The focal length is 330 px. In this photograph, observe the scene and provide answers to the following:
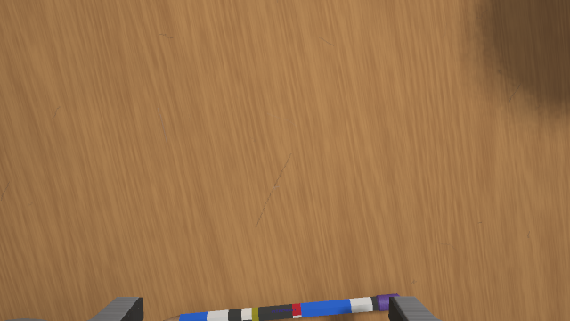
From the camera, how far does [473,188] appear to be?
16.6cm

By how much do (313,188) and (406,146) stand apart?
5.0 centimetres

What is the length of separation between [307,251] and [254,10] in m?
0.120

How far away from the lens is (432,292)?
0.172m

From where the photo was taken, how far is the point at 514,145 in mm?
164

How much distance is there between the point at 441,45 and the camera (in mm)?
158

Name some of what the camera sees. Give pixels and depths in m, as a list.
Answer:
- pencil (292, 310): 0.166 m

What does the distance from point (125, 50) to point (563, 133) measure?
0.215 m

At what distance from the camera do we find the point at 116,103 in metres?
0.160

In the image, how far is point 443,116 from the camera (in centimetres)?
16.2

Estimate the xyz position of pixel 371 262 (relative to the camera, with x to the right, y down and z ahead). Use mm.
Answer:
(44, 52, 170)

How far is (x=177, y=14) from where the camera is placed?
156 millimetres

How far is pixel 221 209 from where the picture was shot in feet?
0.546

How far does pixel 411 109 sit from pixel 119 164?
0.145 metres

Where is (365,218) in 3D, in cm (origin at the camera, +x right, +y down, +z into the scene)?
(4.0, 2.9, 16.7)
